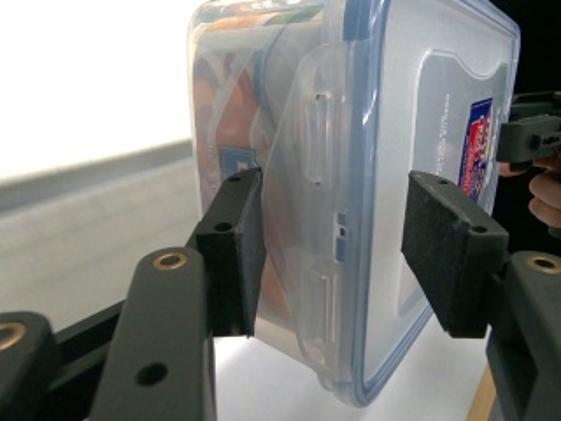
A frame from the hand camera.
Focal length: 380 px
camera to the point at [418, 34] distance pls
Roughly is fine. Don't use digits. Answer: thirteen centimetres
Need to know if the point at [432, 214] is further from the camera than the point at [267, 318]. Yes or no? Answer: no
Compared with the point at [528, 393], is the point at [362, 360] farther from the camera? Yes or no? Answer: yes
